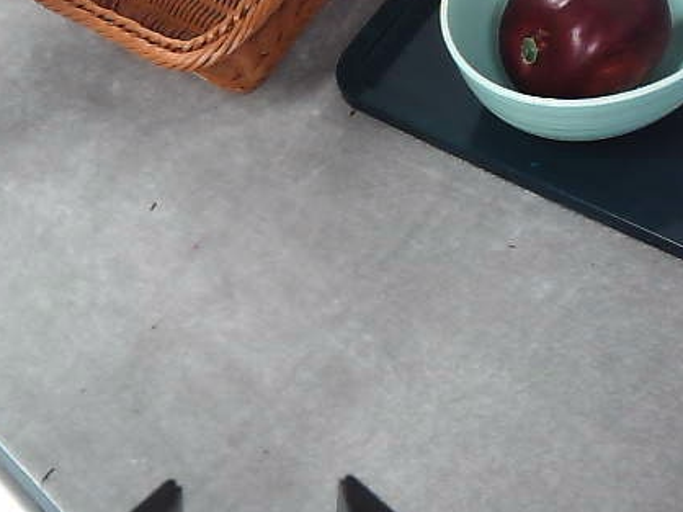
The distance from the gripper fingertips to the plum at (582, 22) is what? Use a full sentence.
The distance separating the plum at (582, 22) from the fingertips is 0.267 m.

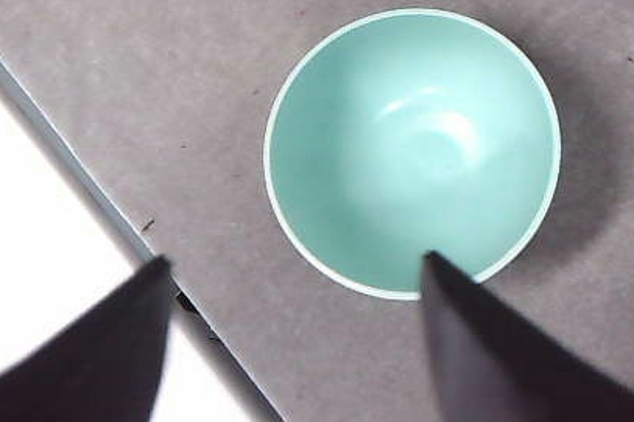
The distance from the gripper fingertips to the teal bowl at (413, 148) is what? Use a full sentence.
The distance separating the teal bowl at (413, 148) from the fingertips is 0.213 m.

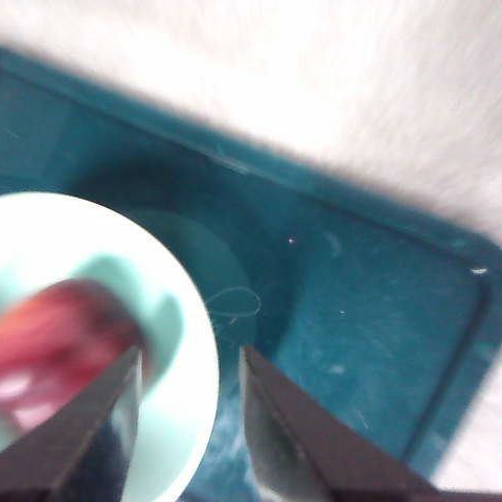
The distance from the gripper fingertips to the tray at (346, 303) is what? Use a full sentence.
The distance separating the tray at (346, 303) from the fingertips is 0.093 m.

